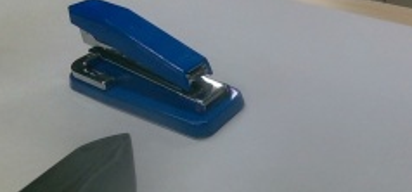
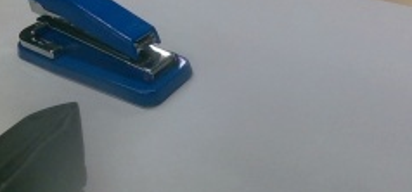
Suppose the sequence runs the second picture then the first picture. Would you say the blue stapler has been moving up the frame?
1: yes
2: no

2: no

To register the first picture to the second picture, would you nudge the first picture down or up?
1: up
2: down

1: up

